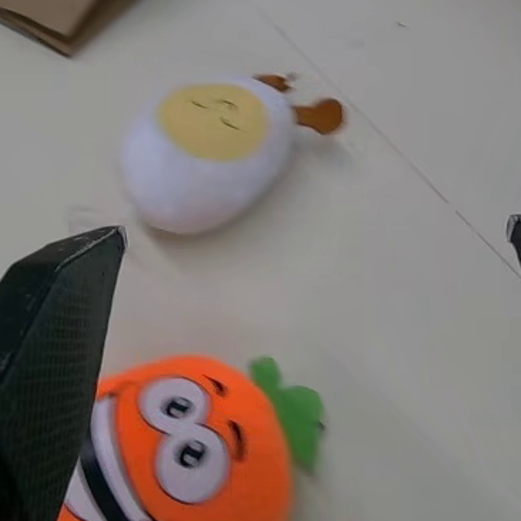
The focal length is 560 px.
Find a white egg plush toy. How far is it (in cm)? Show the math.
Position in the image: (202, 155)
Edges: (177, 89), (266, 190)
Span in the image = sqrt((266 - 177)^2 + (190 - 89)^2) = 135 px
Actual span ≈ 6.0 cm
Depth = focal length * actual span / span in the image = 560 * 6.0 / 135 = 24.9 cm
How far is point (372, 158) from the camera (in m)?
0.310
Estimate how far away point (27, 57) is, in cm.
28.9
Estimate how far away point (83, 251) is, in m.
0.084
